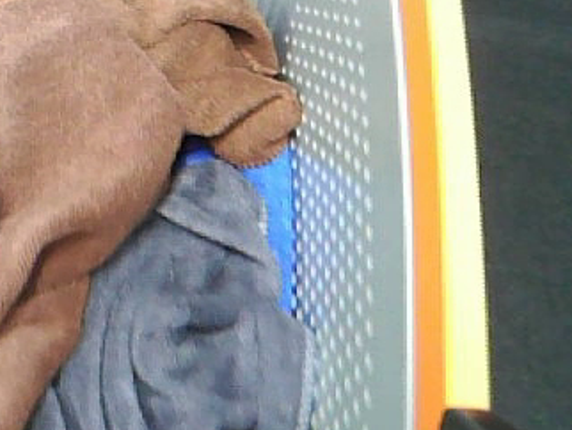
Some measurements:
Could you figure out which of the point at x=452, y=366 and the point at x=505, y=125 is farther away?
Answer:
the point at x=505, y=125
I need to know which is nearer the camera, the point at x=237, y=294 or the point at x=560, y=134.
Answer:
the point at x=237, y=294
what depth is the point at x=322, y=87 at
Answer:
35.4 centimeters
Could you estimate how far the point at x=450, y=71 is from the camera?
Answer:
24.7 centimeters
From where this photo was taken, how far away is the point at x=535, y=38?
Answer:
51.8 centimeters
